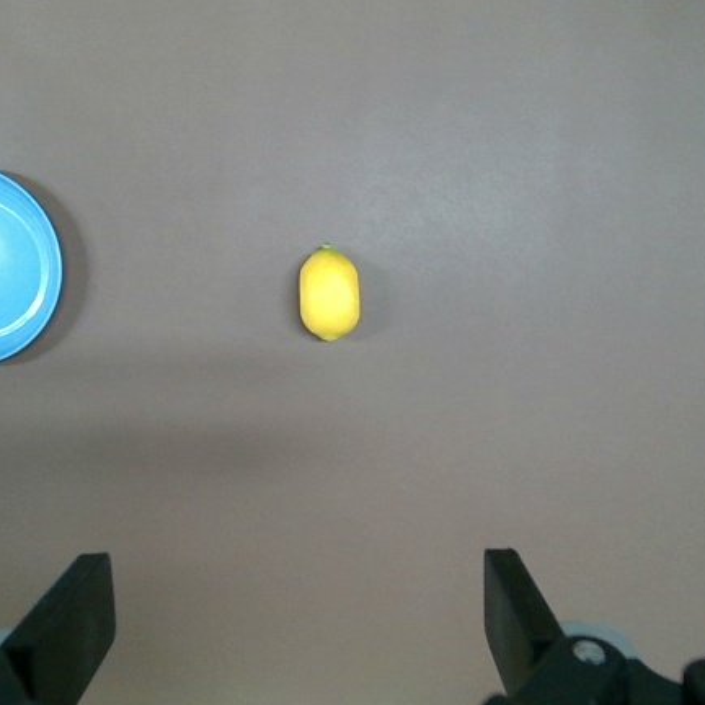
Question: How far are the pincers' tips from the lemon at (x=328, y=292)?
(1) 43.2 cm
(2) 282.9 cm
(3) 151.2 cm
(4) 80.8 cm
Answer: 1

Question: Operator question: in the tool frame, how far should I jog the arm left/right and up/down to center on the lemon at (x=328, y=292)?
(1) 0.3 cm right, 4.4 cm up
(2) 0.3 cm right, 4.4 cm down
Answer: 1

